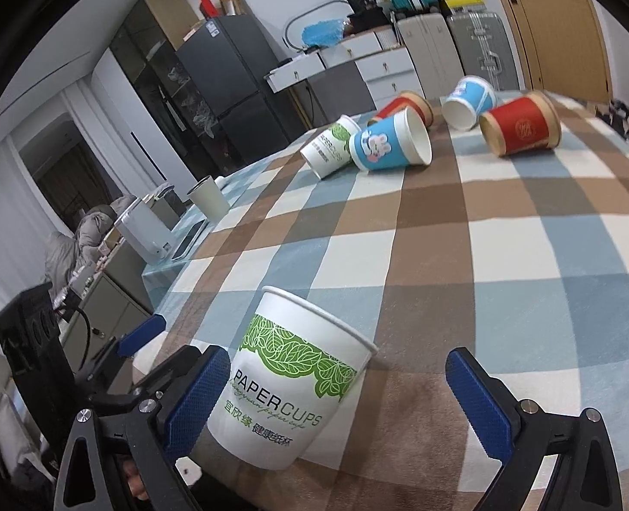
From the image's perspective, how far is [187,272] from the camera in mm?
385

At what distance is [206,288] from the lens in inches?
12.52

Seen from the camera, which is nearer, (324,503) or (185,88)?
(324,503)

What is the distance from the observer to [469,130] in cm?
30.7

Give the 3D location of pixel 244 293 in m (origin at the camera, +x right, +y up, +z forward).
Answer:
(-0.074, -0.039, 0.268)

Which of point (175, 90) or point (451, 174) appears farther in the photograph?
point (175, 90)

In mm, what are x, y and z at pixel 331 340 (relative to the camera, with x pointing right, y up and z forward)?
(7, -36, 107)

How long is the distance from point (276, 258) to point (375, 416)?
196 mm

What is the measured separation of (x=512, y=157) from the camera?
224mm

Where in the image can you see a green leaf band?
(293, 354)

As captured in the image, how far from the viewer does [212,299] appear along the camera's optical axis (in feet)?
0.953

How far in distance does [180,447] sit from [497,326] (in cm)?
16.6

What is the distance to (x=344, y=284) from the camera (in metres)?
0.209

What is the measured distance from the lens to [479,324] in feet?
0.430

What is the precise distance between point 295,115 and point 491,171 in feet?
6.975

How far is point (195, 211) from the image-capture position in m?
1.044

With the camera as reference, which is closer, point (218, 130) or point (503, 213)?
point (503, 213)

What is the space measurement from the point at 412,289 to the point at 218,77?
2.225 meters
